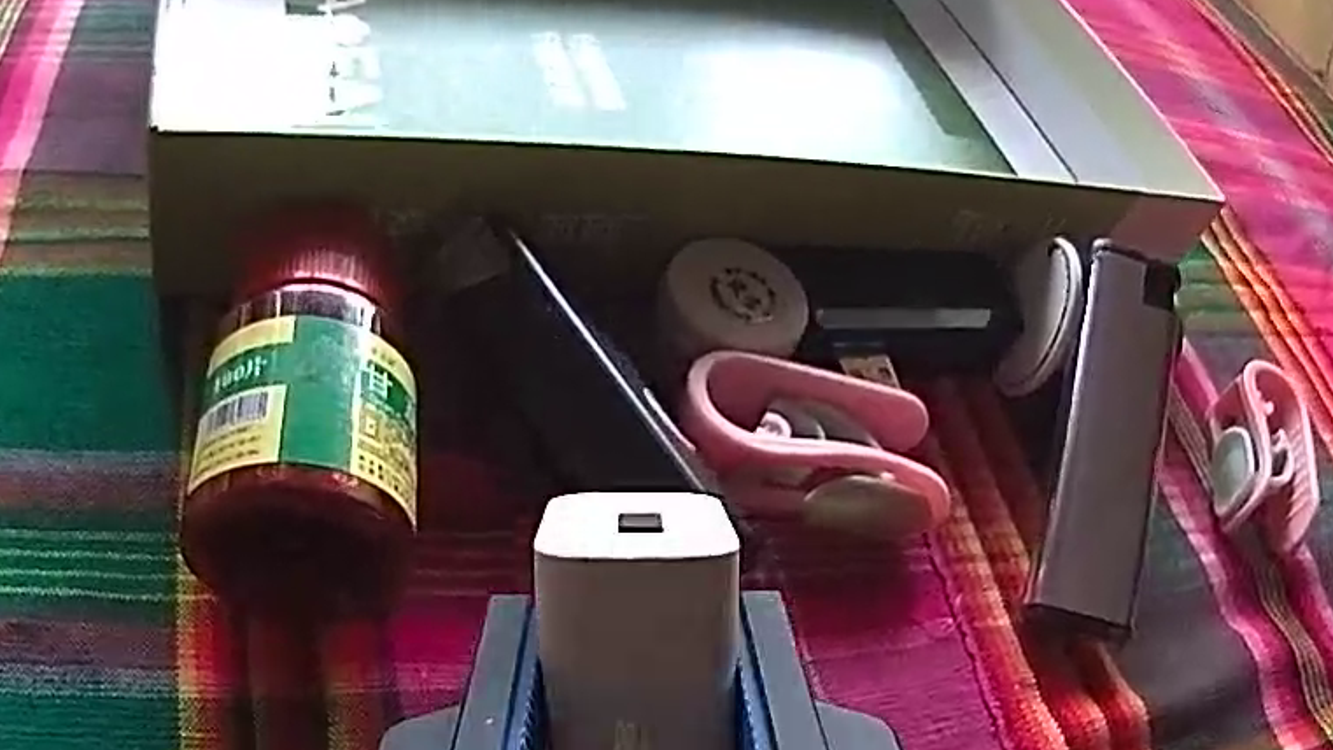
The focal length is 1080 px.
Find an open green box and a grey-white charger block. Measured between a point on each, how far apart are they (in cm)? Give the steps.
Open green box: pixel (682, 211), depth ≈ 19.3 cm
Grey-white charger block: pixel (638, 561), depth ≈ 9.5 cm
Difference in the image plane ≈ 4.5 cm
Depth difference = 19.3 - 9.5 = 9.8 cm
Distance = √(difference in the image plane² + depth difference²) = √(4.5² + 9.8²) = 10.8 cm
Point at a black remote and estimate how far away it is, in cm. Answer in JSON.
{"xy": [594, 386], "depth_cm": 15.8}
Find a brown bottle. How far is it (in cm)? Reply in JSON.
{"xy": [305, 403], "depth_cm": 13.4}
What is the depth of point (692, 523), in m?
0.103
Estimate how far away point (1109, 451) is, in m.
0.186
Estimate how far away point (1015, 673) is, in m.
0.173
